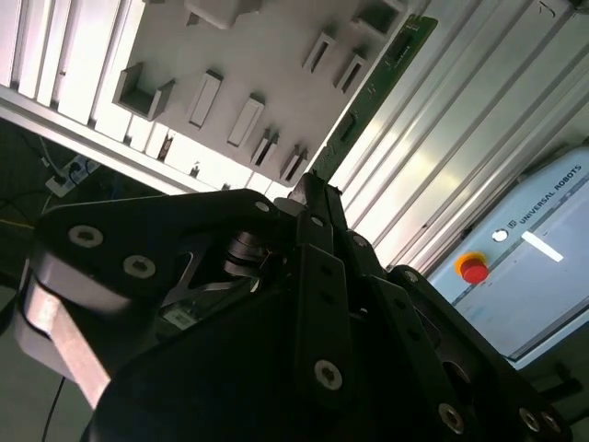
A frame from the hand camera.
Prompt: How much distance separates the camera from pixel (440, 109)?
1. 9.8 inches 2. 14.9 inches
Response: 2. 14.9 inches

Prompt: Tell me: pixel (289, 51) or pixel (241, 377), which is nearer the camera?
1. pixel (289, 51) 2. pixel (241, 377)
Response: 2. pixel (241, 377)

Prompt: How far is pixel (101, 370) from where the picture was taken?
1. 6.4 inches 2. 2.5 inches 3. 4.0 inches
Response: 2. 2.5 inches

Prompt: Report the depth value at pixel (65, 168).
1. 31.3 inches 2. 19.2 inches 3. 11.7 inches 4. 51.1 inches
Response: 4. 51.1 inches

